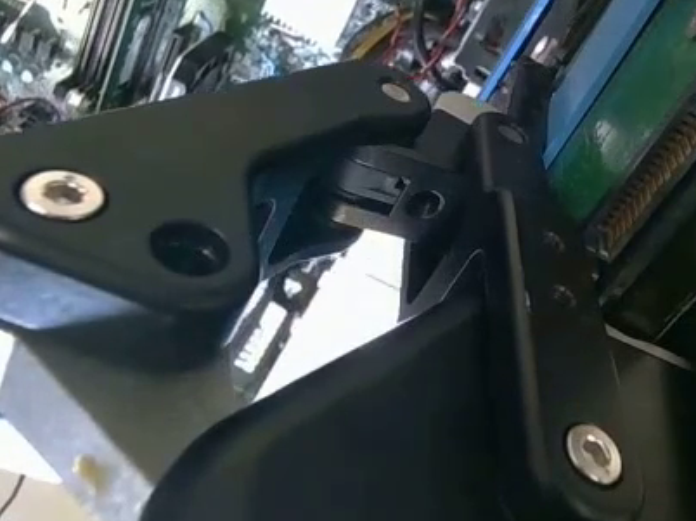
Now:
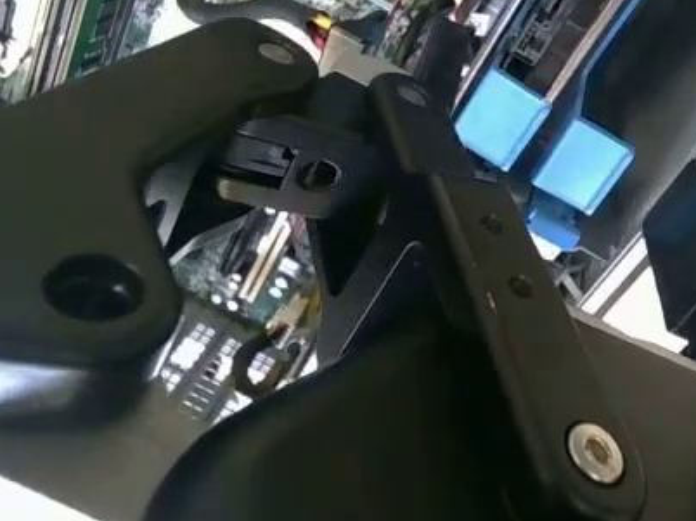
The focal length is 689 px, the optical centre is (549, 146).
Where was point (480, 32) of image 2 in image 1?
out of view
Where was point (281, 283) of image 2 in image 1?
hidden
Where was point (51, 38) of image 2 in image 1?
out of view
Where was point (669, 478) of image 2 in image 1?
on the gripper
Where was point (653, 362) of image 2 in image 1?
on the gripper
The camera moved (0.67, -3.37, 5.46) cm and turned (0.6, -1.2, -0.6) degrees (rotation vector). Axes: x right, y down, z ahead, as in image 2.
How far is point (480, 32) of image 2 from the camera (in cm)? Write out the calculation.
In image 1: out of view, so can't triangulate
Estimated depth ≈ 27.8 cm
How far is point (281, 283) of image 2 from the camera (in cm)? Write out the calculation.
In image 1: hidden, so can't triangulate
Estimated depth ≈ 40.6 cm
